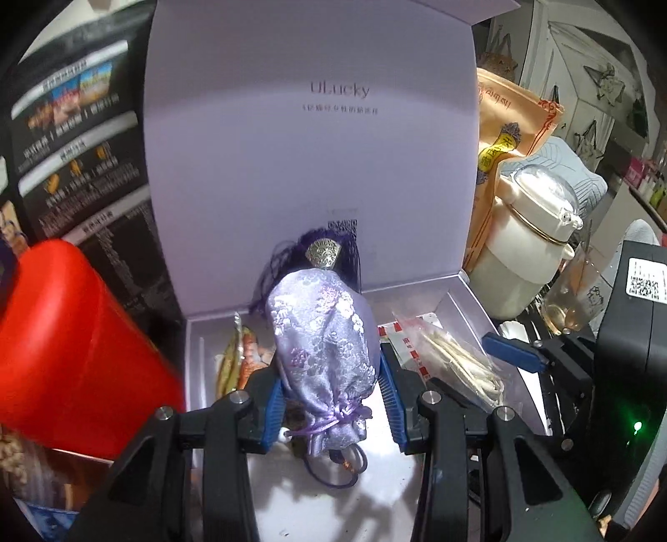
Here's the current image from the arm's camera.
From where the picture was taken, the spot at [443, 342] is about 20 centimetres away.
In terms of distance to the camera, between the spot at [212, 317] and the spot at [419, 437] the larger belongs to the spot at [212, 317].
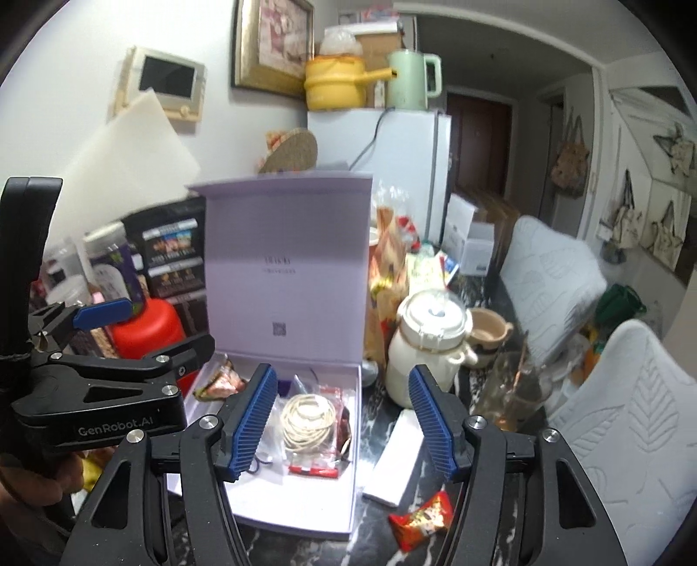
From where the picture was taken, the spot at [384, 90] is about 82 centimetres away.
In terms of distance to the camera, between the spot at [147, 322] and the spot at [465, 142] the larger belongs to the spot at [465, 142].
